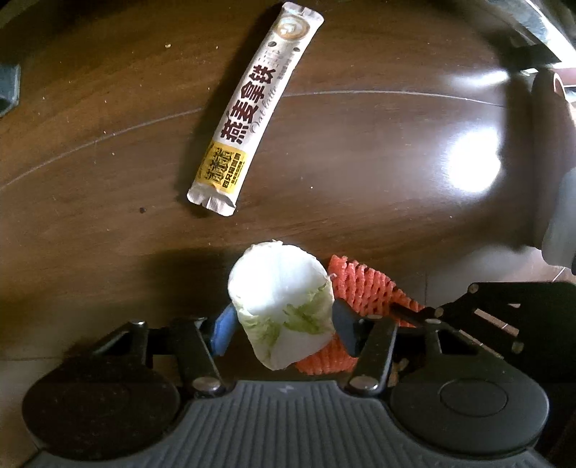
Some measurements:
* **the spot at (x=345, y=278) z-depth:** 16.6 centimetres.
* **measured depth of the spot at (x=165, y=108):** 13.0 centimetres.
* **the spot at (x=139, y=96) depth from viewpoint:** 12.4 centimetres.
* **depth to the spot at (x=360, y=254):** 17.4 centimetres.
* **measured depth of the spot at (x=137, y=301):** 14.9 centimetres.
* **depth reading for the spot at (x=136, y=315):** 15.1 centimetres.
* **estimated depth of the spot at (x=344, y=123):** 15.3 centimetres.
* **range the spot at (x=165, y=108) to the spot at (x=137, y=301):** 11.9 centimetres.
